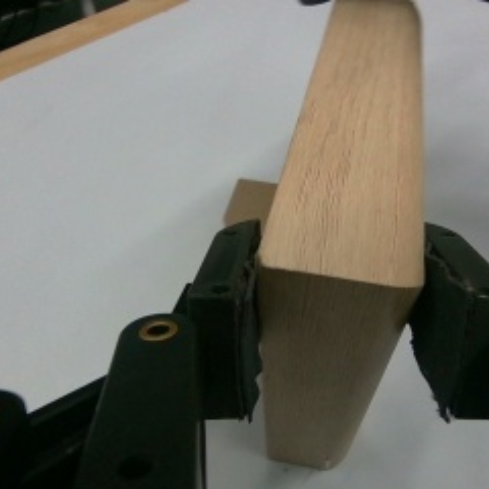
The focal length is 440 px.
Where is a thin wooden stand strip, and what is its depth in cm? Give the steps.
Location: (339, 255)
Endpoints: (265, 234), (422, 234)
Size in the image = 422 - 265 = 157 px
Actual size ≈ 2.8 cm
Distance from the camera = focal length × actual size / size in the image = 440 × 2.8 / 157 = 7.8 cm
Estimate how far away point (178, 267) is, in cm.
22.9
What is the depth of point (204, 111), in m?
0.32
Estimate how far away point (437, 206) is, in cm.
25.5
